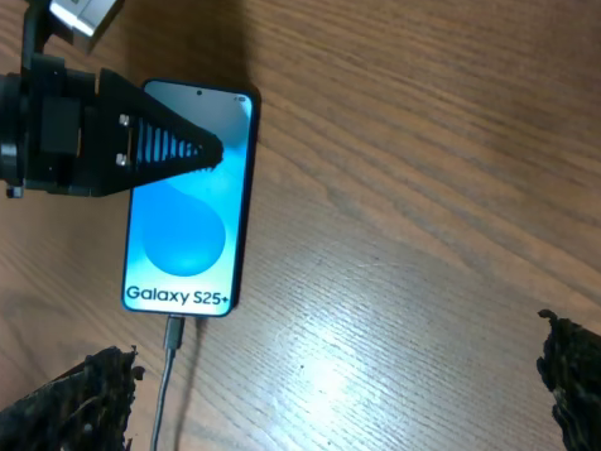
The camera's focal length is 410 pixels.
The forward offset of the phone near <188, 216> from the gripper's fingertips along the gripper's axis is 19.2 cm.
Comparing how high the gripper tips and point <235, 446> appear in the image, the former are higher.
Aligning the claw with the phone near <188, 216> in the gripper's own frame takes 9.5 cm left and 4.6 cm down.
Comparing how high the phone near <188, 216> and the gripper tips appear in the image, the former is higher.
